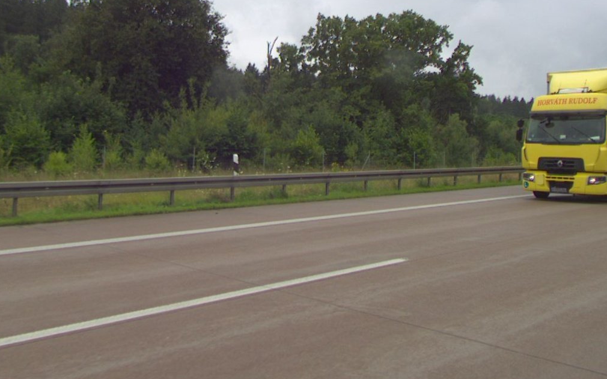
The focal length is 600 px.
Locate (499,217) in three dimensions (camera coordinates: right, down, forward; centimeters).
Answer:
(410, 55, 1355)

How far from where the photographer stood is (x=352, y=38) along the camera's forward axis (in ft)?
186

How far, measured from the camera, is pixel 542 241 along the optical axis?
10.2m

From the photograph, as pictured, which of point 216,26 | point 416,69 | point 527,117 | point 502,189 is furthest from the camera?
point 416,69

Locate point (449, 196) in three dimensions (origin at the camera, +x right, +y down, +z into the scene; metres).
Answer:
(4.31, 0.18, 18.86)

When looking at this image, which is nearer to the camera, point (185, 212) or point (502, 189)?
point (185, 212)

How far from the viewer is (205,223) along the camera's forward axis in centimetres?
1134

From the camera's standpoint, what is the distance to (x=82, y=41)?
4346 centimetres

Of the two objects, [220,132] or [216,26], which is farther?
[216,26]

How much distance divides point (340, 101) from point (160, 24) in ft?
62.1

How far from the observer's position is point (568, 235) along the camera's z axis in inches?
429

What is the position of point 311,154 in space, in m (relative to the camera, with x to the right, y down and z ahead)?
(0.43, -2.15, 38.84)

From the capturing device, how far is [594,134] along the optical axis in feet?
60.2

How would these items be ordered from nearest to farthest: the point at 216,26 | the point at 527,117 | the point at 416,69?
the point at 527,117, the point at 216,26, the point at 416,69

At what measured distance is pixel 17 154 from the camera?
28.7 m

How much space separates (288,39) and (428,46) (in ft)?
48.6

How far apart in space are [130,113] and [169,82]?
6777 mm

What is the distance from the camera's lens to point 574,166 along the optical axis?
61.9ft

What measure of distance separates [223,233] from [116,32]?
115ft

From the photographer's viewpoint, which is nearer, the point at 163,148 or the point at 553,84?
the point at 553,84

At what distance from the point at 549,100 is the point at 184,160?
21240 millimetres

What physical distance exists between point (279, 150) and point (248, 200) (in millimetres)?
23340

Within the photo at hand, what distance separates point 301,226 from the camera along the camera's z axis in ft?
37.3
